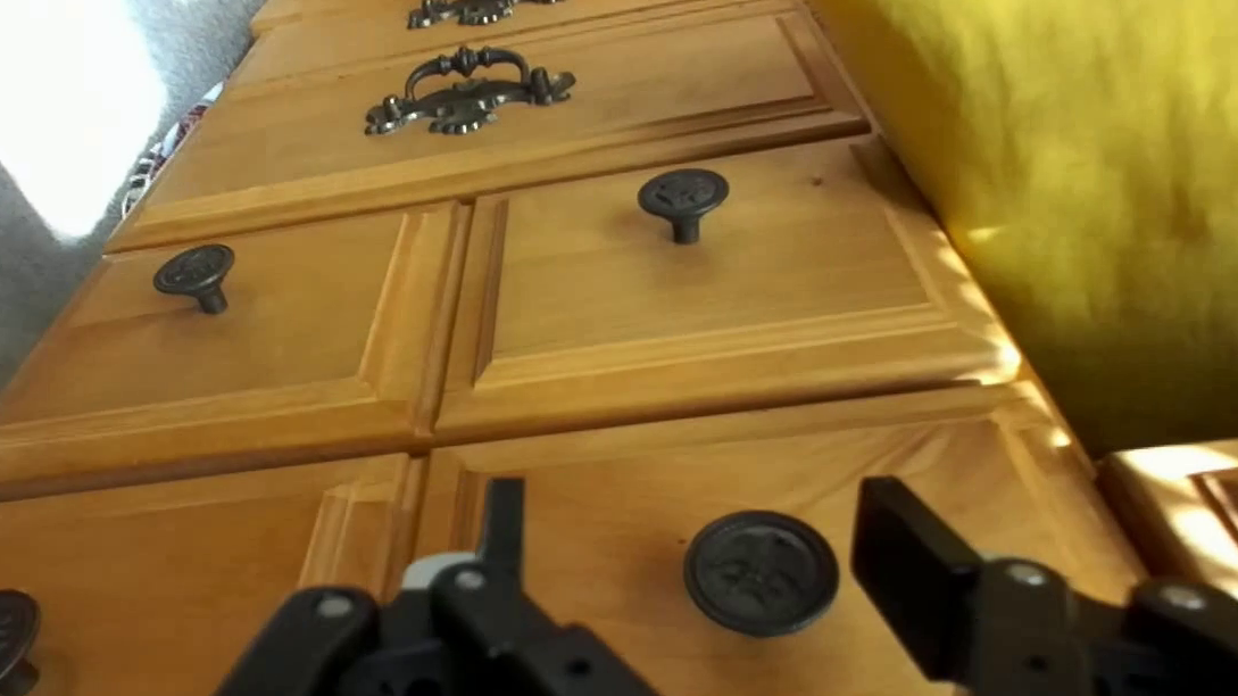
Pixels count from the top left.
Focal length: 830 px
### I'm about to grab the round drawer knob. How wide is it in centimeters?
approximately 3.2 cm

### In this picture, how far from the camera is the yellow cushion in centimeters?
approximately 26.8 cm

### Compute the norm of the vector from the round drawer knob seen at x=762, y=574 to the yellow cushion seen at x=1073, y=206. Measure in centimeters.
approximately 18.2 cm

